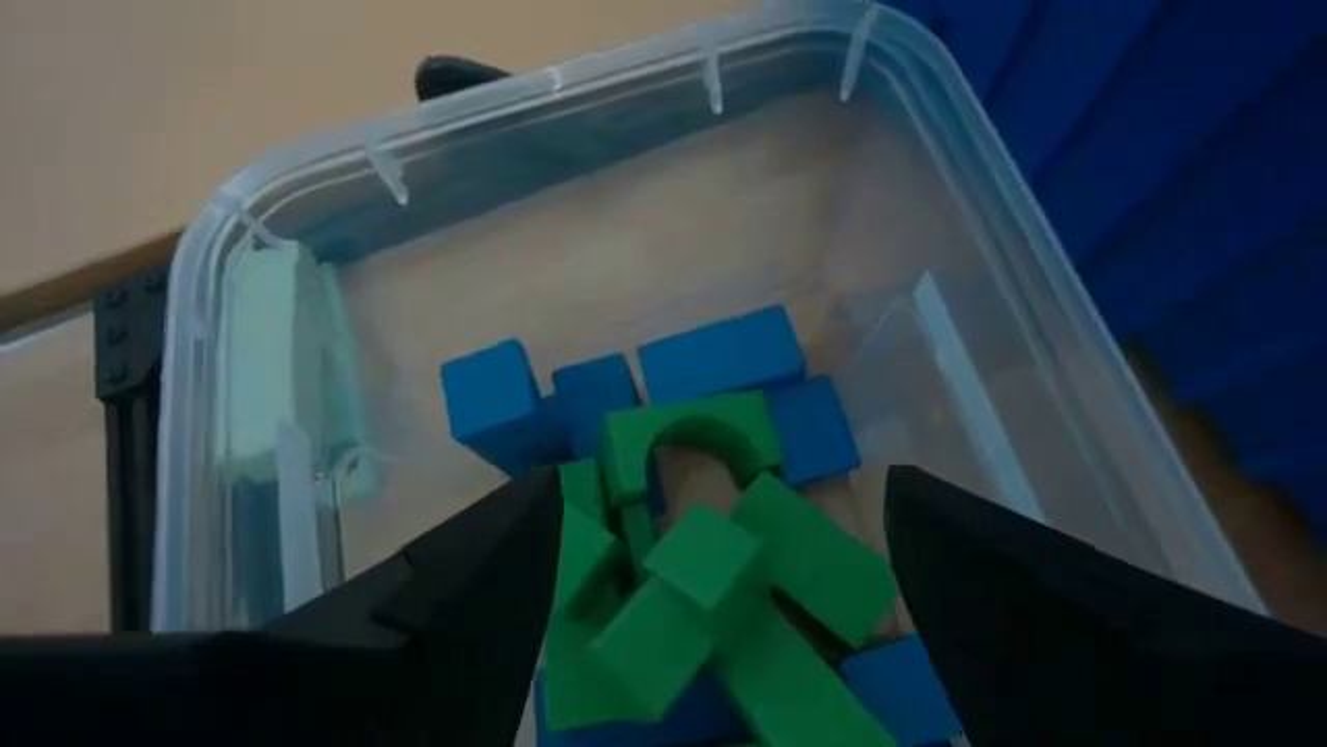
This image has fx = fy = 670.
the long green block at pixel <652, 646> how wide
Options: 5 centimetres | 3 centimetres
3 centimetres
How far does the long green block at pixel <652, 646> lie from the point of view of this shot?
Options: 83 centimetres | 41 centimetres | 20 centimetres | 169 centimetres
20 centimetres
